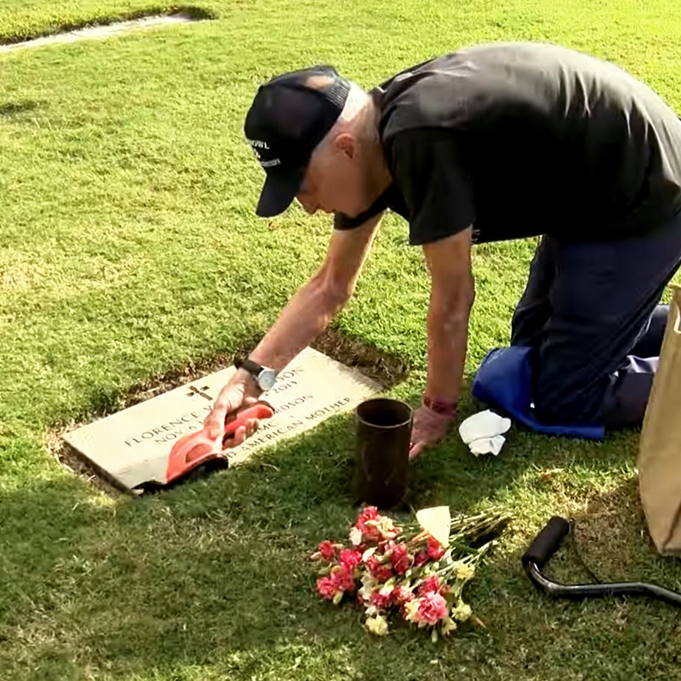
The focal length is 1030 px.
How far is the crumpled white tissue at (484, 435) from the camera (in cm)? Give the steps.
Edges: (458, 427), (511, 427)
Actual size ≈ 13.7 cm
Size in pixels = 511 − 458 = 53 px
Depth = focal length × actual size ÷ size in pixels = 1030 × 13.7 ÷ 53 = 266.2 cm
